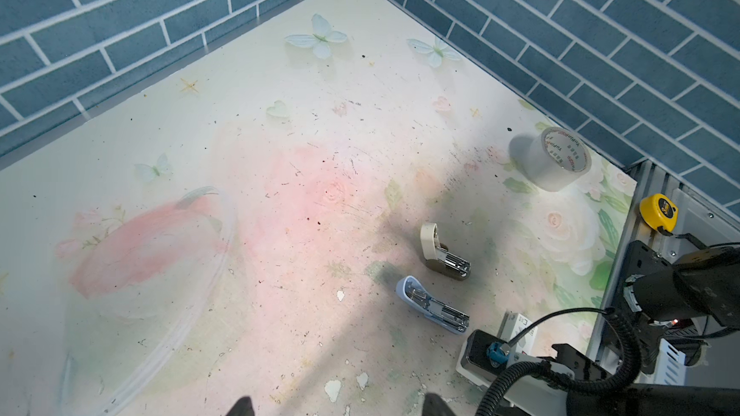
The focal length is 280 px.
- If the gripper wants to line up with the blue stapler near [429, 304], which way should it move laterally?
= right
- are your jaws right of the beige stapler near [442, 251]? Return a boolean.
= false
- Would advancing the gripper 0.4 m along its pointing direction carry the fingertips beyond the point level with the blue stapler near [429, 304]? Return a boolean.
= true
